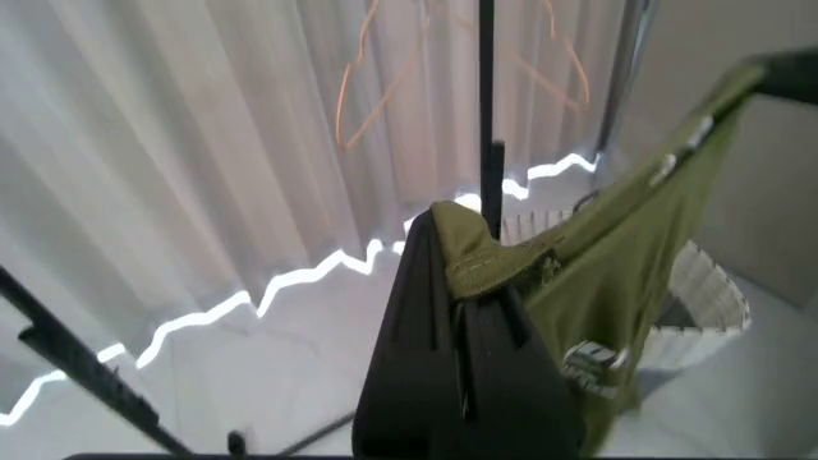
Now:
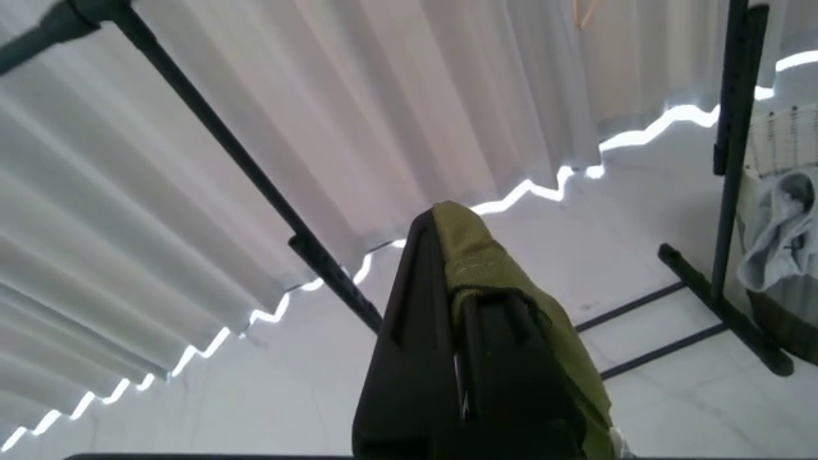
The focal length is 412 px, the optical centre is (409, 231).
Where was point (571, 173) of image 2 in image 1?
[380, 247]
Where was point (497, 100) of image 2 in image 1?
[311, 174]
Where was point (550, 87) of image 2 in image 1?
[360, 168]
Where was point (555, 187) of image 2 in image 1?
[364, 260]
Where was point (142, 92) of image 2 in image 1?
out of view
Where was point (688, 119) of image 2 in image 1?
[473, 205]
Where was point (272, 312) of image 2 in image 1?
[8, 412]
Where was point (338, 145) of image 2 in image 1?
[126, 204]
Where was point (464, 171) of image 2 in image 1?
[276, 240]
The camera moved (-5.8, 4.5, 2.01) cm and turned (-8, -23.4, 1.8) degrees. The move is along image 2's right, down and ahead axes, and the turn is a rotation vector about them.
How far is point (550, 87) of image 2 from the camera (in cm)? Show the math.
In image 1: (360, 168)
Lens distortion: small
With the camera's turn undone = (360, 168) rotated by (8, 23.4, -1.8) degrees = (530, 102)
Parallax in x = 530 - 550 = -20 px
Pixels from centre = 530 - 409 = 121 px
Depth = (focal length * move right - pixels from centre * move ahead) / parallax = (412 * (-5.8) - 121 * 2.01) / (-20) = (-2389.6 - 243.21) / (-20) = -2632.81 / (-20) = 131.6 cm
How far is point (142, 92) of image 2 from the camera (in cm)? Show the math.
In image 1: out of view, so can't triangulate
Estimated depth ~ 110.5 cm
